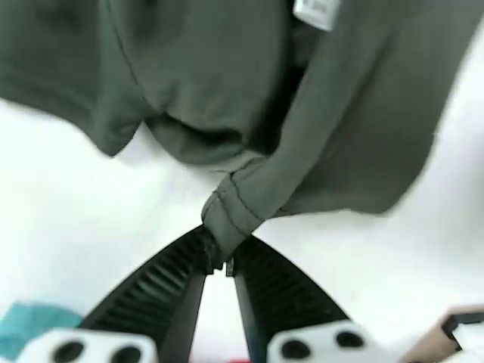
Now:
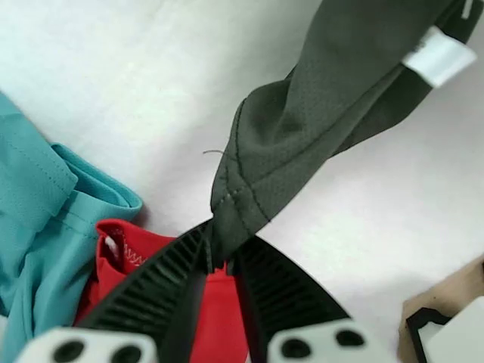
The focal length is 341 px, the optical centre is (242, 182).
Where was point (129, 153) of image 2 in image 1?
hidden
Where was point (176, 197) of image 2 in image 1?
[203, 330]
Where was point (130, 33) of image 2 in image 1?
[139, 247]
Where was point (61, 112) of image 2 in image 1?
hidden
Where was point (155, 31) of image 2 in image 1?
[155, 241]
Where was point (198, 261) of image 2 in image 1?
on the gripper
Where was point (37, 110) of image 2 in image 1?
[90, 306]
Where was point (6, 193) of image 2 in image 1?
out of view
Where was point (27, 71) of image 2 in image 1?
[75, 286]
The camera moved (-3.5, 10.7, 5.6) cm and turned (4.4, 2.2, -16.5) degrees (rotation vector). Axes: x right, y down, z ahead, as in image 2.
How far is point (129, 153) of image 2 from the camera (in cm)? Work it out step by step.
Same point in image 1: hidden, so can't triangulate
Depth ~ 18.2 cm
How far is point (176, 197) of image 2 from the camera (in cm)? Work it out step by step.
Same point in image 1: (203, 330)
Lens distortion: small
Corrected for the turn = (203, 330) rotated by (-4.4, -2.2, 16.5) degrees = (142, 343)
Parallax in y = 343 - 197 = 146 px
Pixels from centre = 343 - 182 = 161 px
Depth = (focal length * move down - pixels from centre * move ahead) / parallax = (341 * 10.7 - 161 * 5.6) / 146 = (3648.7 - 901.6) / 146 = 2747.1 / 146 = 18.8 cm
